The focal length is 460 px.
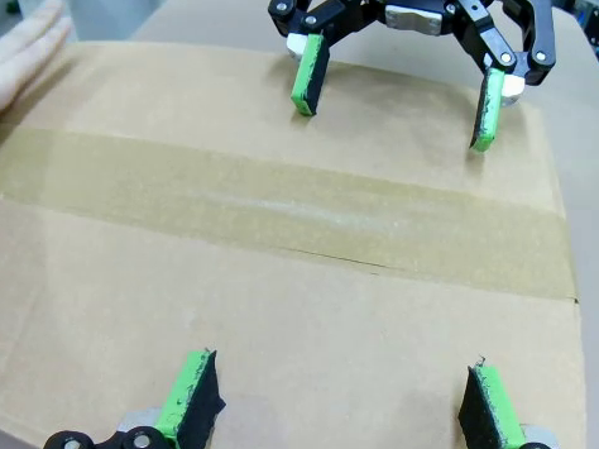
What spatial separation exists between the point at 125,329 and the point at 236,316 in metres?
0.043

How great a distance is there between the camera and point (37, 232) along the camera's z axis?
0.183 meters

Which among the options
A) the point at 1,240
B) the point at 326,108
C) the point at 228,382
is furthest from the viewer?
the point at 326,108

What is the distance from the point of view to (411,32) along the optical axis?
500 millimetres

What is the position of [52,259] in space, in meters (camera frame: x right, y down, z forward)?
(-0.104, 0.013, 0.175)

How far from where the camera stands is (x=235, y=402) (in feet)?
0.464

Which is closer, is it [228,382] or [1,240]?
[228,382]

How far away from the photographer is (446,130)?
227mm

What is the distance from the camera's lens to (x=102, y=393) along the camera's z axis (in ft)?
0.463

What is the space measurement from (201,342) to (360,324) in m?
0.057

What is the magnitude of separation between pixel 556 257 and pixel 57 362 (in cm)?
21.0

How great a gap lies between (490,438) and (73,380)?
13.7 cm

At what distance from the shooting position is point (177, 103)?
24.1cm

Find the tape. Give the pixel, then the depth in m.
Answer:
(259, 206), 0.197 m

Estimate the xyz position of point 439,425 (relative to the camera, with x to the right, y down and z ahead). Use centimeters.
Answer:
(4.6, 6.6, 13.7)

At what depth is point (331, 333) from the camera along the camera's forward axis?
0.516ft

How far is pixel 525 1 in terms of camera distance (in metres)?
0.221

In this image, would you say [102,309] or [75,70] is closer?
[102,309]
